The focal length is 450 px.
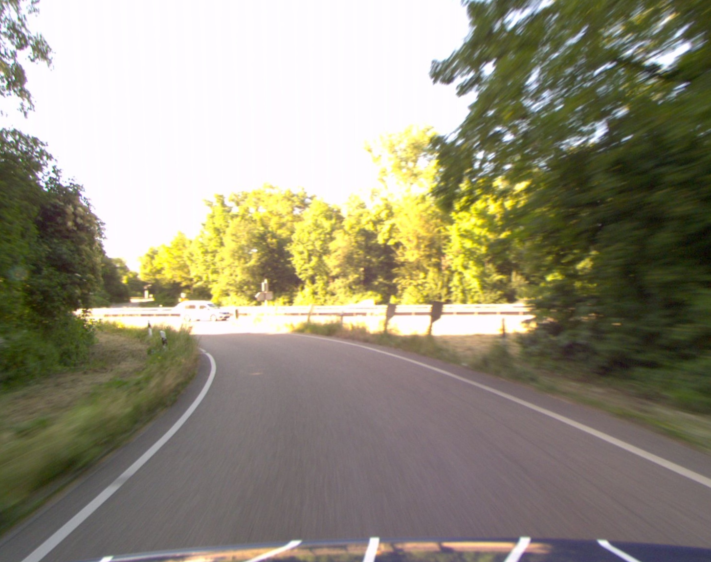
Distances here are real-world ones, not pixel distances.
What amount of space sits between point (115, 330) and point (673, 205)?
3064 centimetres

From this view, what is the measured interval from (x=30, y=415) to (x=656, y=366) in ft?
35.7

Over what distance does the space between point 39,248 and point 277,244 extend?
6450 cm

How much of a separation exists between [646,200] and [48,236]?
17.1 metres

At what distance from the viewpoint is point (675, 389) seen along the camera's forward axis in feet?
21.2

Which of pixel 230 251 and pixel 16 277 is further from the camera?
pixel 230 251

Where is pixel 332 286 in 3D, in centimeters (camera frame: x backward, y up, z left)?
(-6931, -101, 336)

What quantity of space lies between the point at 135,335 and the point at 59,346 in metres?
11.6

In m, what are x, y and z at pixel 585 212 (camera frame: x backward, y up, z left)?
(-8.13, 1.24, -4.25)

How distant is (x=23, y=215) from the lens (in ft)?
40.3

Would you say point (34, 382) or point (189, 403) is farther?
point (34, 382)

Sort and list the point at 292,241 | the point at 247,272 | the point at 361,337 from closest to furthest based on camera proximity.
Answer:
the point at 361,337 < the point at 247,272 < the point at 292,241

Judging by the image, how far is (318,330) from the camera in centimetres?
2251

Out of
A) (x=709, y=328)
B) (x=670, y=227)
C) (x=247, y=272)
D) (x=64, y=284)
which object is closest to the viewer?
(x=709, y=328)

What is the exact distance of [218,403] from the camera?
27.4 feet

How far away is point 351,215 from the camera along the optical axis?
257ft

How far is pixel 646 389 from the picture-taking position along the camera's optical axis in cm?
694

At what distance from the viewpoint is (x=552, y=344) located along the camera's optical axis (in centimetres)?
1117

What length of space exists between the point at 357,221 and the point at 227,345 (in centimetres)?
5187

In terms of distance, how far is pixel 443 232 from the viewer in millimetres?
70387

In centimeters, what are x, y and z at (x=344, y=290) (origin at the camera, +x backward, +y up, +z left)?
(-6603, -153, 154)

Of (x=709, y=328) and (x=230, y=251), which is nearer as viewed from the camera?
(x=709, y=328)

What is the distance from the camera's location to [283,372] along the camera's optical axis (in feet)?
38.3
